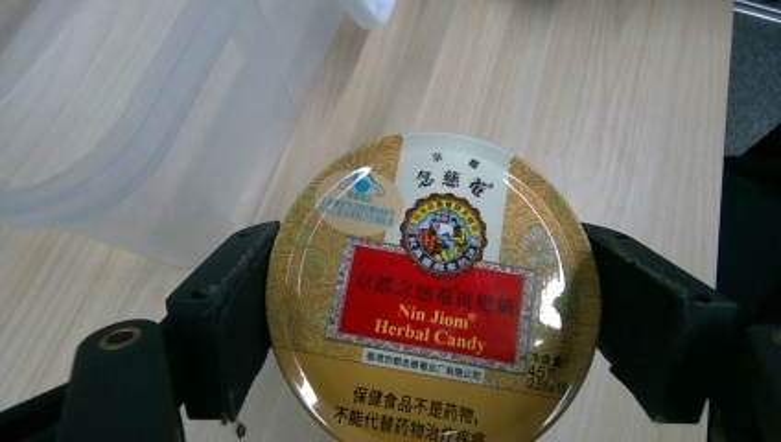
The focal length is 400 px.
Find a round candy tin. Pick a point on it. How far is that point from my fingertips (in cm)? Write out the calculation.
Where the fingertips would meet: at (424, 247), depth ≈ 11.4 cm
Round candy tin: at (431, 301), depth ≈ 7.9 cm
Ahead = object depth − fingertip depth = 7.9 − 11.4 = -3.5 cm
Right of the fingertips ≈ -0.1 cm
Down from the fingertips ≈ 0.8 cm
Distance = √(ahead² + right² + down²) = √((-3.5)² + (-0.1)² + 0.8²) = 3.6 cm
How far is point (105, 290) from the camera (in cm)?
19.0
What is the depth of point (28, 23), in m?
0.232
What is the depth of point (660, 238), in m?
0.204
